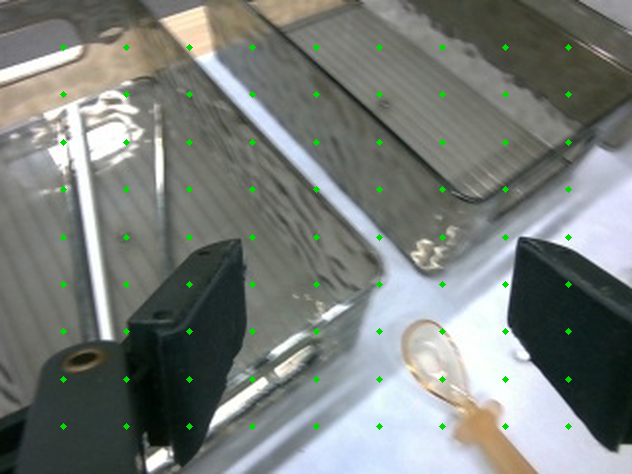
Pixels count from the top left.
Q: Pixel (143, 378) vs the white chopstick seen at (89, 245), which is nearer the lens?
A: Pixel (143, 378).
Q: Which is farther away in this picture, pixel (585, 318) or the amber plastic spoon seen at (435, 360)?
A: The amber plastic spoon seen at (435, 360).
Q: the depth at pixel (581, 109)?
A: About 26.7 cm.
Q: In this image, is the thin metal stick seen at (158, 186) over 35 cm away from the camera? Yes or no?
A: No.
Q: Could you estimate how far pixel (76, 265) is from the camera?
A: About 24.6 cm.
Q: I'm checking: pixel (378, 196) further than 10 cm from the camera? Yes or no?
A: Yes.
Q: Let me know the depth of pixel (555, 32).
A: About 25.8 cm.
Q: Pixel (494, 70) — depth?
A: About 31.0 cm.
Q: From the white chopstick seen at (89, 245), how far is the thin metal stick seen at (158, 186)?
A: About 5.3 cm.
